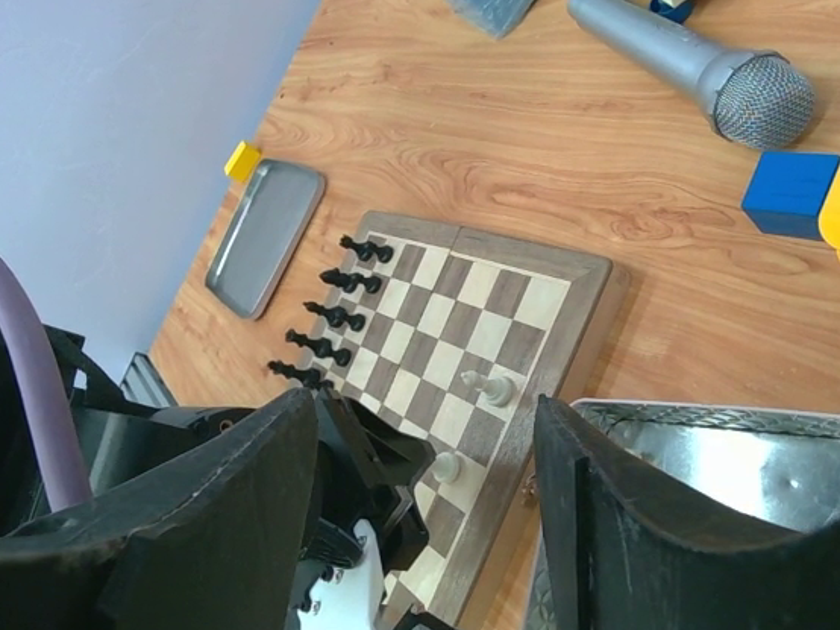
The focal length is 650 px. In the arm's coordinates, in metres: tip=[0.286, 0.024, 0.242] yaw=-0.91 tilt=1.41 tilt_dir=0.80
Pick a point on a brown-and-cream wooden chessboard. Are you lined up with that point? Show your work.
Brown-and-cream wooden chessboard: at (493, 304)
Spot straight below the gripper: (759, 539)
Error right in the picture ≈ -0.133 m
Error up in the picture ≈ 0.168 m
Picture right, in the arm's axes = (cos(yaw), sin(yaw)) = (cos(-0.91), sin(-0.91)) = (0.614, -0.790)
Picture up, in the arm's axes = (-sin(yaw), cos(yaw)) = (0.790, 0.614)
Move = error right · picture right + error up · picture up = -0.133 · (0.614, -0.790) + 0.168 · (0.790, 0.614) = (0.051, 0.208) m
Goal = tip + move = (0.286, 0.024) + (0.051, 0.208) = (0.337, 0.232) m
Length of the move = √(0.051² + 0.208²) = 0.214 m
Lined up (within 0.02 m)? 0.214 ≥ 0.02, so no
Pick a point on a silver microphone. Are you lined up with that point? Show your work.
Silver microphone: at (755, 96)
Spot straight below the gripper: (759, 539)
Error right in the picture ≈ 0.059 m
Error up in the picture ≈ 0.206 m
Picture right, in the arm's axes = (cos(yaw), sin(yaw)) = (cos(-0.91), sin(-0.91)) = (0.614, -0.790)
Picture up, in the arm's axes = (-sin(yaw), cos(yaw)) = (0.790, 0.614)
Move = error right · picture right + error up · picture up = 0.059 · (0.614, -0.790) + 0.206 · (0.790, 0.614) = (0.199, 0.080) m
Goal = tip + move = (0.286, 0.024) + (0.199, 0.080) = (0.485, 0.104) m
Length of the move = √(0.199² + 0.080²) = 0.214 m
Lined up (within 0.02 m)? 0.214 ≥ 0.02, so no
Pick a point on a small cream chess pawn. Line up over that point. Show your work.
Small cream chess pawn: at (496, 387)
Spot straight below the gripper: (759, 539)
Error right in the picture ≈ -0.132 m
Error up in the picture ≈ 0.105 m
Picture right, in the arm's axes = (cos(yaw), sin(yaw)) = (cos(-0.91), sin(-0.91)) = (0.614, -0.790)
Picture up, in the arm's axes = (-sin(yaw), cos(yaw)) = (0.790, 0.614)
Move = error right · picture right + error up · picture up = -0.132 · (0.614, -0.790) + 0.105 · (0.790, 0.614) = (0.002, 0.169) m
Goal = tip + move = (0.286, 0.024) + (0.002, 0.169) = (0.288, 0.193) m
Length of the move = √(0.002² + 0.169²) = 0.169 m
Lined up to begin with (within 0.02 m)? 0.169 ≥ 0.02, so no
